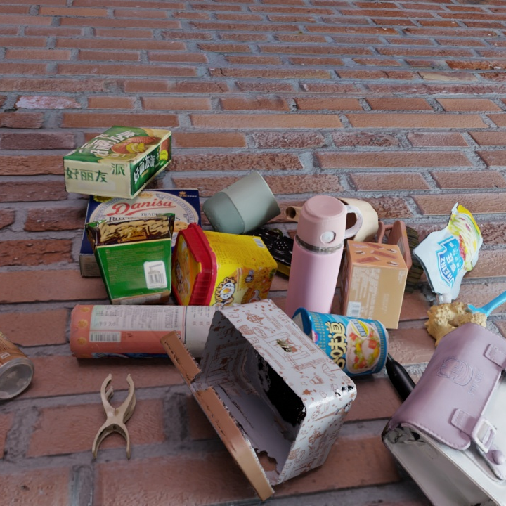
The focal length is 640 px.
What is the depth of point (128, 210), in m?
0.999
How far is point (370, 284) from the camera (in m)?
0.878
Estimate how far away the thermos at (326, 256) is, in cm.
86.9
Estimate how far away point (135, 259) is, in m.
0.824
